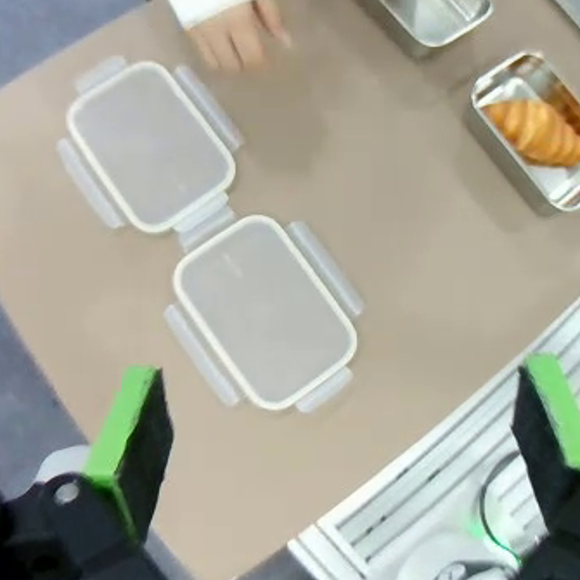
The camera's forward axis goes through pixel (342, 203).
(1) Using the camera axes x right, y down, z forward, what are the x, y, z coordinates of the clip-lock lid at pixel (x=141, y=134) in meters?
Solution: (-0.223, -0.076, 0.669)
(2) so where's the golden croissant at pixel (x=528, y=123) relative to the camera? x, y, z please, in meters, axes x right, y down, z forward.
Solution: (0.219, -0.093, 0.713)
